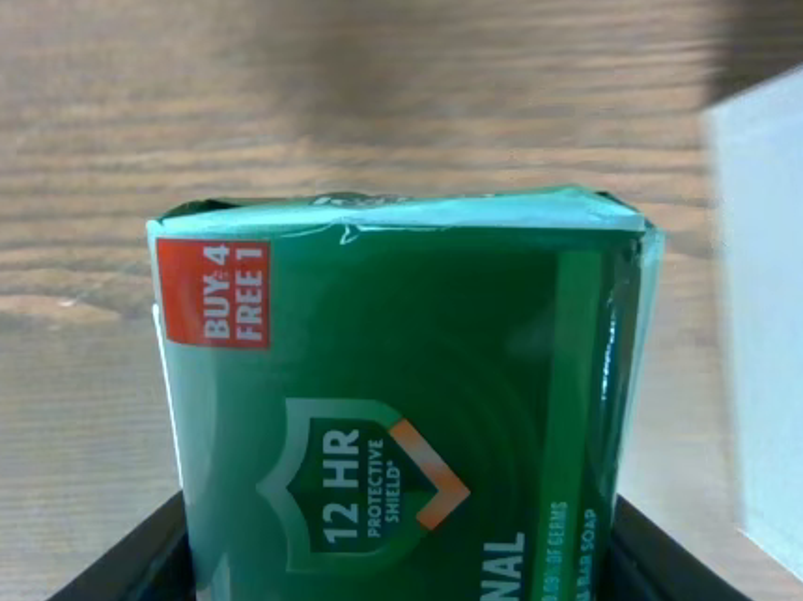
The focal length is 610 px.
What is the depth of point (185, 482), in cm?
7.1
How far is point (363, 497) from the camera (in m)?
0.066
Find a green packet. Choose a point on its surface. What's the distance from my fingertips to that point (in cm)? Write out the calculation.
Where the fingertips would meet: at (374, 506), depth ≈ 9.5 cm
Green packet: at (402, 335), depth ≈ 6.3 cm
Forward = object depth − fingertip depth = 6.3 − 9.5 = -3.2 cm
Right of the fingertips ≈ 0.3 cm
Down from the fingertips ≈ -2.9 cm
Total distance = √(forward² + right² + down²) = √((-3.2)² + 0.3² + (-2.9)²) = 4.3 cm
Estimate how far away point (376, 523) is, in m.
0.067
